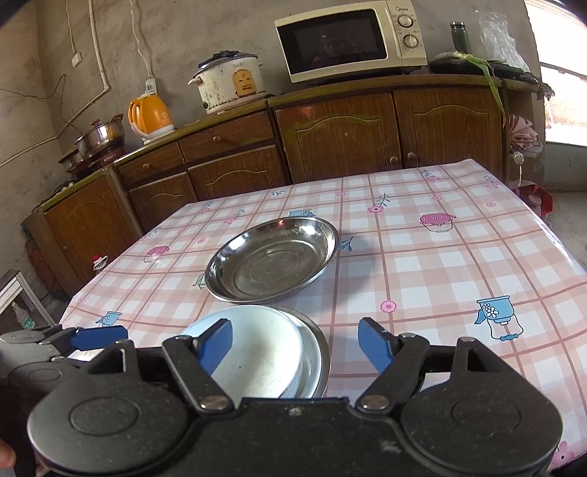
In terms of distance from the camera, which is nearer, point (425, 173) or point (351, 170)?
point (425, 173)

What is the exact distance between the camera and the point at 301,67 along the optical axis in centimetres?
70.9

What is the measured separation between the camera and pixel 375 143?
737 mm

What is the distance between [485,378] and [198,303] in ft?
1.27

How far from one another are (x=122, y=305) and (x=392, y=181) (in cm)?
61.4

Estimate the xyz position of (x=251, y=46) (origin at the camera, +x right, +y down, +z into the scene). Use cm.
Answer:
(-19.9, -98.5, 98.5)

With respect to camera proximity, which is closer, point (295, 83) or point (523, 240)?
point (523, 240)

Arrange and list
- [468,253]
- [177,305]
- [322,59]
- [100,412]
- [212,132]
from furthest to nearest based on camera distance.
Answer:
1. [212,132]
2. [322,59]
3. [177,305]
4. [468,253]
5. [100,412]

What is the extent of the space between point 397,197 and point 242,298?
14.09 inches

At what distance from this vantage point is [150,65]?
1.08 metres

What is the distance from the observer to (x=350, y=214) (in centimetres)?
49.7

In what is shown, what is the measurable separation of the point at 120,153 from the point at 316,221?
1.20 meters

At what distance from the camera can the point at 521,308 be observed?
0.22 meters

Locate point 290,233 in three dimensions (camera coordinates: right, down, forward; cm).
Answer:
(-0.5, -3.9, 45.7)

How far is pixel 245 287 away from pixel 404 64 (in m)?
0.78

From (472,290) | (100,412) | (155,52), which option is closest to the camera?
(100,412)

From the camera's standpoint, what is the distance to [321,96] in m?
0.69

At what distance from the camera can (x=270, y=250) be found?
0.45m

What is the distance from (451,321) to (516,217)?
266mm

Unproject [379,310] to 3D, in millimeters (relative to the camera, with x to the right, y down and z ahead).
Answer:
(96, 60, 291)

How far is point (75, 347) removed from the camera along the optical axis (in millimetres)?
150

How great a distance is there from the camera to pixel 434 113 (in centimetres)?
63.8

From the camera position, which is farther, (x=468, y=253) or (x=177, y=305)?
(x=177, y=305)
